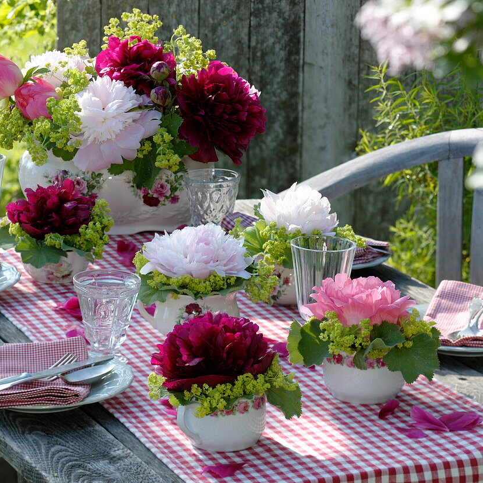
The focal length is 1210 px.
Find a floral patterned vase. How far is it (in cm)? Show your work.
Location: (118, 193)
Edges: (19, 166), (188, 213)
Apparent size = √((188 - 19)² + (213 - 166)²) = 175 px
Actual size ≈ 26.7 cm
Depth = focal length · actual size / apparent size = 1210 · 26.7 / 175 = 184.6 cm
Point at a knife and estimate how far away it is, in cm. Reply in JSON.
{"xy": [22, 379], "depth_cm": 134.2}
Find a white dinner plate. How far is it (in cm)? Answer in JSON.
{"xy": [96, 393], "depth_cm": 135.3}
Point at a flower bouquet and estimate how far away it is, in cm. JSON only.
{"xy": [121, 114], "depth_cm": 169.4}
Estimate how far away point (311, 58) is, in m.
2.601
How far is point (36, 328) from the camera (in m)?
1.545
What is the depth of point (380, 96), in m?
2.574
